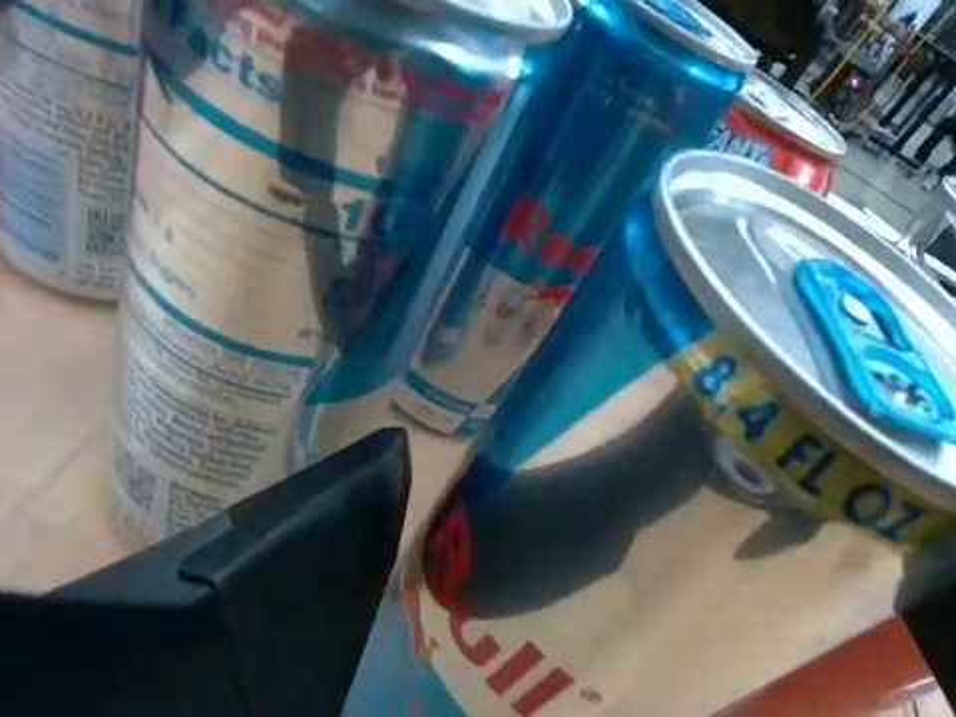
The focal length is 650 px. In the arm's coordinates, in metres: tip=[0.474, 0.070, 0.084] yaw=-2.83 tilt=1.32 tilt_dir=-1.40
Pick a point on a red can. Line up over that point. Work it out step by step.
Red can: at (769, 130)
Where the gripper would land: (627, 468)
Gap right in the picture ≈ 0.030 m
Gap up in the picture ≈ 0.106 m
Picture right, in the arm's axes = (cos(yaw), sin(yaw)) = (cos(-2.83), sin(-2.83)) = (-0.952, -0.307)
Picture up, in the arm's axes = (-sin(yaw), cos(yaw)) = (0.307, -0.952)
Move = gap right * picture right + gap up * picture up = 0.030 * (-0.952, -0.307) + 0.106 * (0.307, -0.952) = (0.004, -0.110) m
Target = tip + move = (0.474, 0.070) + (0.004, -0.110) = (0.478, -0.040) m
Length of the move = sqrt(0.004^2 + (-0.110)^2) = 0.110 m
Lined up before moving (within 0.02 m)? 0.110 >= 0.02, so no
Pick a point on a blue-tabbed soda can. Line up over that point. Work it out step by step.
Blue-tabbed soda can: at (638, 96)
Where the gripper would land: (627, 468)
Gap right in the picture ≈ -0.017 m
Gap up in the picture ≈ 0.062 m
Picture right, in the arm's axes = (cos(yaw), sin(yaw)) = (cos(-2.83), sin(-2.83)) = (-0.952, -0.307)
Picture up, in the arm's axes = (-sin(yaw), cos(yaw)) = (0.307, -0.952)
Move = gap right * picture right + gap up * picture up = -0.017 * (-0.952, -0.307) + 0.062 * (0.307, -0.952) = (0.035, -0.054) m
Target = tip + move = (0.474, 0.070) + (0.035, -0.054) = (0.509, 0.016) m
Length of the move = sqrt(0.035^2 + (-0.054)^2) = 0.064 m
Lined up before moving (within 0.02 m)? 0.064 >= 0.02, so no
